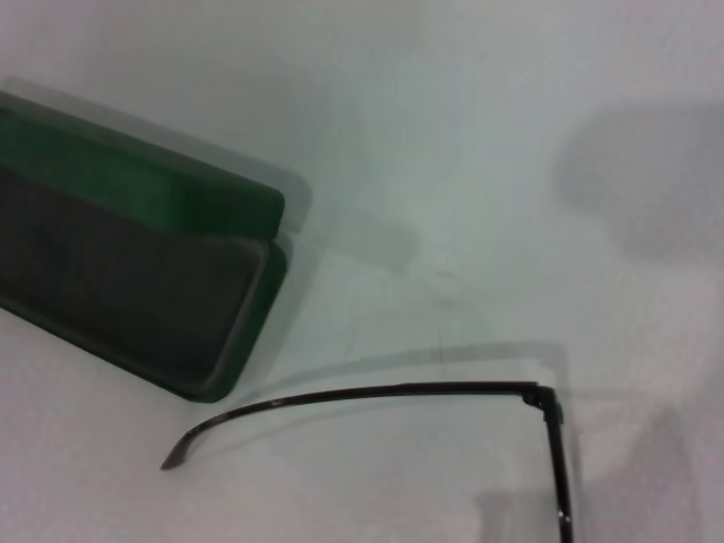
[request] Estimate how far from the lens the point at (442, 388) is. Answer in a sentence.
[reply] From the viewpoint of this photo, the point at (442, 388) is 0.231 meters away.
[request] how far away is the point at (87, 377) from the point at (442, 388)
Answer in a sentence.
[reply] From the point at (442, 388) to the point at (87, 377) it is 0.146 meters.
[request] Range to the point at (370, 195)? Answer in a sentence.
[reply] The distance between the lens and the point at (370, 195) is 0.256 meters.
[request] I want to know how far the point at (419, 411) is from the point at (370, 195). Answer in a sentence.
[reply] From the point at (419, 411) to the point at (370, 195) it is 0.081 meters.
[request] How long would a straight line from the point at (548, 327) to the point at (507, 182) be? Answer in a sentence.
[reply] A string stretched from the point at (548, 327) to the point at (507, 182) would measure 0.053 meters.
[request] What's the z-distance of the point at (87, 377) from the camera? Answer in a sentence.
[reply] The camera sees the point at (87, 377) at a depth of 0.278 meters.
[request] At what distance from the camera does the point at (507, 182) appear? Answer in a sentence.
[reply] The image puts the point at (507, 182) at a depth of 0.244 meters.
[request] Please report the distance between the lens and the point at (419, 411). Answer in a sentence.
[reply] The camera is separated from the point at (419, 411) by 0.235 meters.
